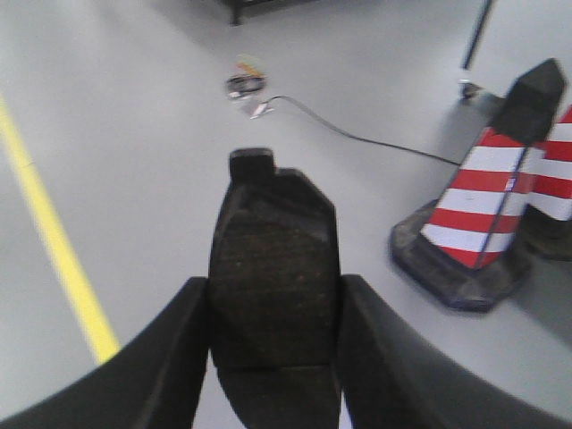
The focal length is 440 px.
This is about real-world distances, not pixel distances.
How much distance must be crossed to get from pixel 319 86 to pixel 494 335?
1404 millimetres

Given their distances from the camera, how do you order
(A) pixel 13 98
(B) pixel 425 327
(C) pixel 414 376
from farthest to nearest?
1. (A) pixel 13 98
2. (B) pixel 425 327
3. (C) pixel 414 376

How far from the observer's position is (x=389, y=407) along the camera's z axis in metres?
0.080

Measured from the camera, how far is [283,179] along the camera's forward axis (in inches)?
4.93

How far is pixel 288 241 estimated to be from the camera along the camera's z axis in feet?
0.381

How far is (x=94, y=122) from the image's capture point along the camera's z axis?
6.366 ft

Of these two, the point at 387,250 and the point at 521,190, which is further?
the point at 387,250

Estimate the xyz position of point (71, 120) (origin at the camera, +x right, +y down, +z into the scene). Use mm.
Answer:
(-890, -331, 1956)

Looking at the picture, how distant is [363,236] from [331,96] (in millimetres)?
896

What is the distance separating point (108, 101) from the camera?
207.1 cm

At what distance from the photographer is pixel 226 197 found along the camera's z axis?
12.4 centimetres

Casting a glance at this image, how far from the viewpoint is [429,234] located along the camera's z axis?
1340 millimetres

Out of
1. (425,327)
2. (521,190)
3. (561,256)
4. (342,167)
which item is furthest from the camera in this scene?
(342,167)

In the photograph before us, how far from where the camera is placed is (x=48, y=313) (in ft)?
4.136

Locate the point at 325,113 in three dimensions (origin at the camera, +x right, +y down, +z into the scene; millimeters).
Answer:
(237, -379, 2030)

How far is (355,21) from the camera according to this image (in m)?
2.774

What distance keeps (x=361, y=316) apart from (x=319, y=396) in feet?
0.109

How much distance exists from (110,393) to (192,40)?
2.685 m

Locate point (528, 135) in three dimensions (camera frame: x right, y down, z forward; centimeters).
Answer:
(58.9, -13.9, 102.8)

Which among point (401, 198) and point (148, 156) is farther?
point (148, 156)

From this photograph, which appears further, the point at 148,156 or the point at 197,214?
the point at 148,156

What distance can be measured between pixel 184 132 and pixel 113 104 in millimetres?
417

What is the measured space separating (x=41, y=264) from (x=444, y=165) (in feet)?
4.896
